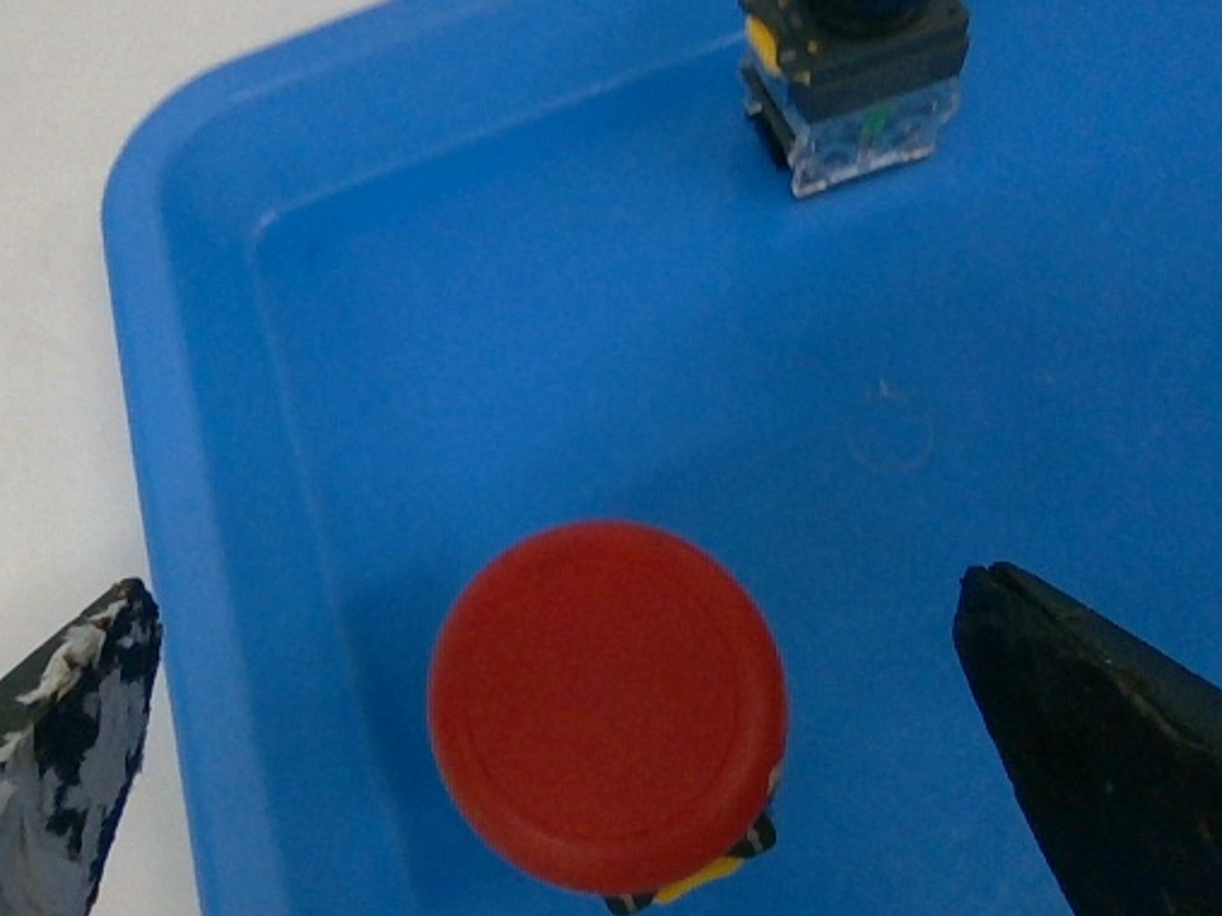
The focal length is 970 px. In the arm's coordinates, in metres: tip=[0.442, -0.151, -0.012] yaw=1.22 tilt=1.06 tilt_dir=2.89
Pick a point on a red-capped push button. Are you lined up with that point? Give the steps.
Red-capped push button: at (608, 707)
Spot straight below the gripper: (559, 608)
Gap right in the picture ≈ 0.005 m
Gap up in the picture ≈ -0.010 m
Picture right, in the arm's axes = (cos(yaw), sin(yaw)) = (cos(1.22), sin(1.22)) = (0.344, 0.939)
Picture up, in the arm's axes = (-sin(yaw), cos(yaw)) = (-0.939, 0.344)
Move = gap right × picture right + gap up × picture up = 0.005 × (0.344, 0.939) + (-0.010) × (-0.939, 0.344) = (0.011, 0.001) m
New position = tip + move = (0.442, -0.151) + (0.011, 0.001) = (0.453, -0.150) m
Length of the move = √(0.011² + 0.001²) = 0.011 m
Lined up (within 0.02 m)? 0.011 < 0.02, so yes
